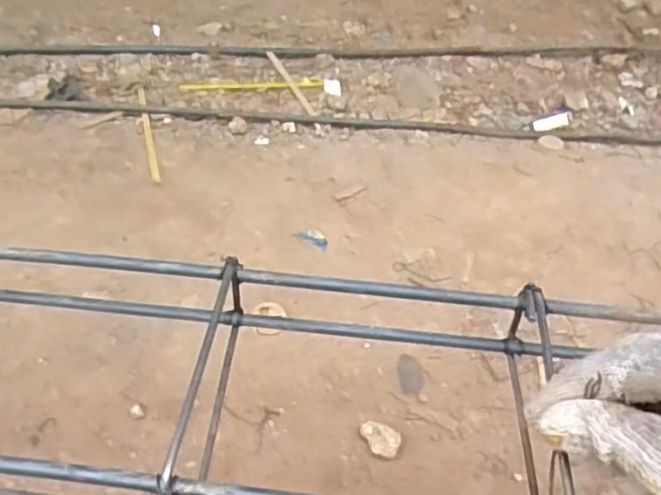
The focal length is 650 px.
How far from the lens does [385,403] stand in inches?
24.17

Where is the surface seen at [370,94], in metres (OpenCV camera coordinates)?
(0.057, -0.221, 0.942)

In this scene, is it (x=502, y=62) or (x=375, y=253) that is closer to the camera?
(x=375, y=253)

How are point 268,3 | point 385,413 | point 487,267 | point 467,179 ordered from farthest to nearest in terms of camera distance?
point 268,3 → point 467,179 → point 487,267 → point 385,413

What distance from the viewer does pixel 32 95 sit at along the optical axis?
88.7 cm

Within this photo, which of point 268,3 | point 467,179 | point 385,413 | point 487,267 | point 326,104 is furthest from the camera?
point 268,3

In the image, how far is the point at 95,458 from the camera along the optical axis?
0.57m

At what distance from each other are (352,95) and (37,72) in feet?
1.48

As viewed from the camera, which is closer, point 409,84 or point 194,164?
point 194,164

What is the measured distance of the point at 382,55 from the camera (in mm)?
989

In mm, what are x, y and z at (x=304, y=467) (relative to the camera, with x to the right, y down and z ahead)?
(-22, 192, 568)

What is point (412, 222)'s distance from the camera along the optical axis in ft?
2.51

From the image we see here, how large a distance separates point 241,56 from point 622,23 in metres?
0.61

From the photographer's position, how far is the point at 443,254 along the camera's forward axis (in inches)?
28.68

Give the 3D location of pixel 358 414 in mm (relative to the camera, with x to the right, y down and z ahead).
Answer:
(26, 155, 607)

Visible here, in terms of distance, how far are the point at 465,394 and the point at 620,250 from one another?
26.6 cm

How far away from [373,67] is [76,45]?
1.468 ft

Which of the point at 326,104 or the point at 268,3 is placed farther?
the point at 268,3

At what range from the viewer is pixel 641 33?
103.3 cm

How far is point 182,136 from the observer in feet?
2.78

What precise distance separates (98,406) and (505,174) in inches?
20.96

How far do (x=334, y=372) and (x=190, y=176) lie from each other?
31.4cm

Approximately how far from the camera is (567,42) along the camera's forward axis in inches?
39.75
